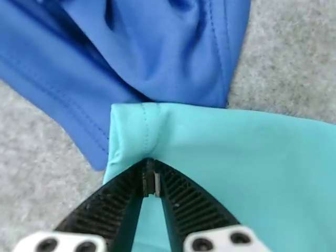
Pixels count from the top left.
<question>Kindly provide the distance between the point at (214, 232) and the crumpled blue shirt at (158, 52). Tell me briefly.</question>
<answer>Somewhere around 6.8 cm.</answer>
<question>Is the point at (28, 86) farther from the camera than the crumpled blue shirt at (158, 52), or is it the other way around? Answer in a sentence.</question>
<answer>The more distant is the point at (28, 86).</answer>
<question>The point at (294, 189): more than 20 cm from the lens or not?</question>
<answer>no</answer>
<question>Is the point at (252, 74) out past 6.9 cm from the camera?</question>
<answer>yes</answer>
<question>The point at (223, 143) vs the point at (214, 232): how much deeper into the scene is the first? Answer in a sentence.</question>
<answer>My estimate is 5.0 cm.</answer>
<question>Could you tell me how far apart the point at (223, 143) and the point at (229, 110) really are? Tell me briefly.</question>
<answer>approx 1.8 cm</answer>
<question>What is the distance between the camera and the point at (31, 101)? Answer in a sentence.</question>
<answer>It's roughly 11.9 cm from the lens.</answer>
<question>what is distance between the point at (252, 74) and the point at (294, 189)
Tell me briefly.</question>
<answer>Best guess: 6.9 cm.</answer>
